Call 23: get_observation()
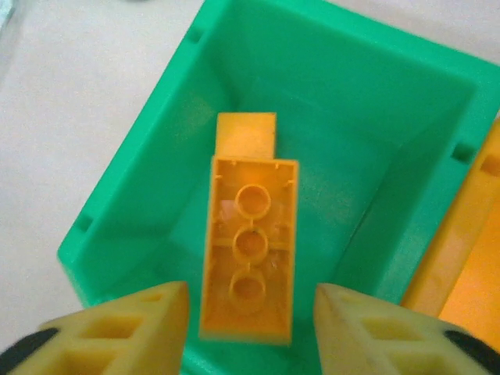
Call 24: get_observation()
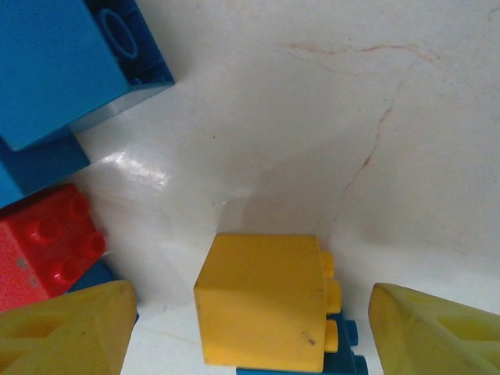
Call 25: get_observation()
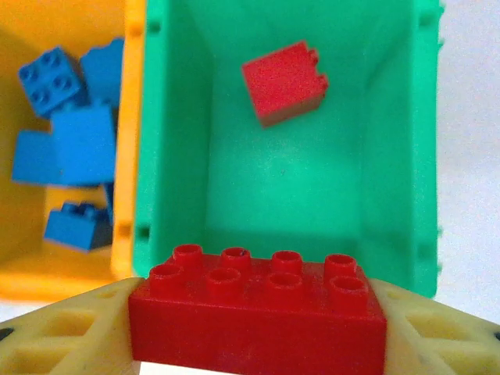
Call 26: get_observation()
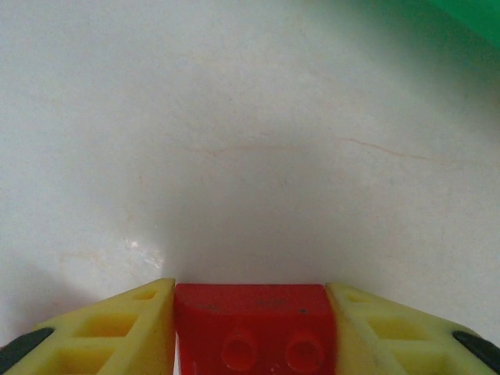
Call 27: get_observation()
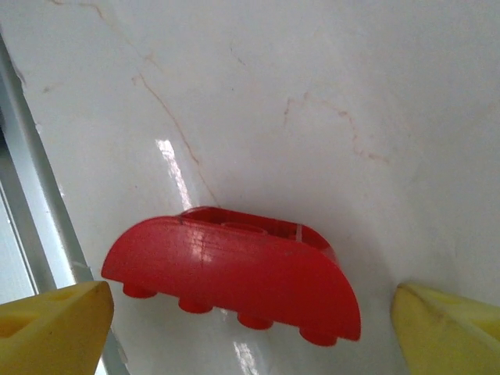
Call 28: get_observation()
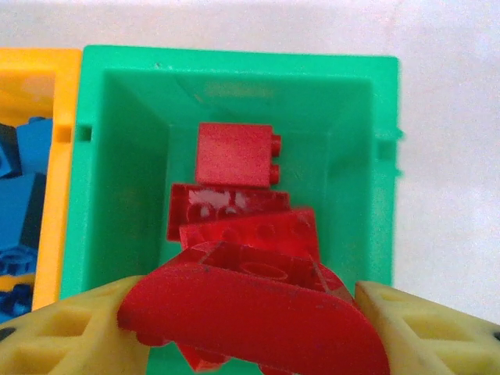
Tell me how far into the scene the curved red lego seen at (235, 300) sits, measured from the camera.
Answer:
~0.063 metres
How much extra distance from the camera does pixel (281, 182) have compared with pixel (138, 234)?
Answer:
~0.030 metres
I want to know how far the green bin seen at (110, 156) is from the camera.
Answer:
~0.124 metres
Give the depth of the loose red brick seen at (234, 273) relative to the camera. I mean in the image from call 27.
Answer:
~0.069 metres
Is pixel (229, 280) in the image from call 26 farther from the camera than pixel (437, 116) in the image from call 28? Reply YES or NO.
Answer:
NO
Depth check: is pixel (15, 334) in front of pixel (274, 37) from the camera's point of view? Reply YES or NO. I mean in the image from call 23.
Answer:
NO
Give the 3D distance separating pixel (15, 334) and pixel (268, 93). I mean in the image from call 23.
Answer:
~0.231 metres
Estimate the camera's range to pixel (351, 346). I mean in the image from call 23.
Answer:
~0.065 metres
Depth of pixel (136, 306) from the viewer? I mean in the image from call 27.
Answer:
~0.109 metres
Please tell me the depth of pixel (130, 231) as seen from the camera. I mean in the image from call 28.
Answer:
~0.144 metres
